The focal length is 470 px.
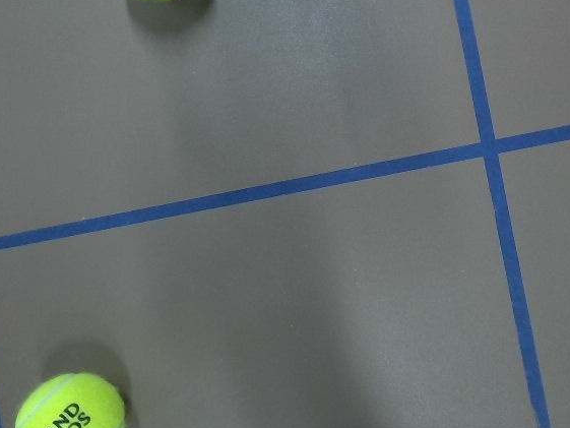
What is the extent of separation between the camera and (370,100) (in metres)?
0.336

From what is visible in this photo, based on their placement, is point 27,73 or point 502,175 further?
point 27,73

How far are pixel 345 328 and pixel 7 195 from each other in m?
0.281

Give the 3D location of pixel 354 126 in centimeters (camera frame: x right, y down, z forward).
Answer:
(5.0, -6.3, 33.8)

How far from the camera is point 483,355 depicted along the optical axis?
330 millimetres

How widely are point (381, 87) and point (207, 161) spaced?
138mm

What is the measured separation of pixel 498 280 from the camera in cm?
32.8

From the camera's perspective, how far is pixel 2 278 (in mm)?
374

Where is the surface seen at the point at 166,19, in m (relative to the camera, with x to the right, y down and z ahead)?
(-0.090, -0.147, 0.353)

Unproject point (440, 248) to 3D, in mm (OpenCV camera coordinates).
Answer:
(111, 25, 332)

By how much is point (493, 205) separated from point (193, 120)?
226 millimetres

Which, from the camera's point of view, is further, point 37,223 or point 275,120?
point 37,223

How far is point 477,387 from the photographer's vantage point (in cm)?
33.1

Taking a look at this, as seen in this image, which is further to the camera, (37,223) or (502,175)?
(37,223)

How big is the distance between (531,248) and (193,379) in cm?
26.3

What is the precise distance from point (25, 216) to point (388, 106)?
29.0cm

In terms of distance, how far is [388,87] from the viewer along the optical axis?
0.334 metres

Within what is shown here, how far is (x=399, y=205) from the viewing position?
13.18 inches

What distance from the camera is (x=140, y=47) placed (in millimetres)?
356

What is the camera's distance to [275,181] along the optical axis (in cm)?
34.6

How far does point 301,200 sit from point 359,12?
5.62 inches
